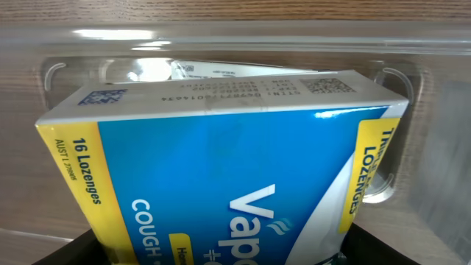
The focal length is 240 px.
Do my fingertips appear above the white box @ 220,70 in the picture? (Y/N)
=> N.
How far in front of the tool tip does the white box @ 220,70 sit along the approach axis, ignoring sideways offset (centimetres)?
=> 10.4 centimetres from the fingertips.
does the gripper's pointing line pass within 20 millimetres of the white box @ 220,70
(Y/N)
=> N
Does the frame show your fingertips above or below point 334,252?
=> The fingertips appear above point 334,252 in the frame.
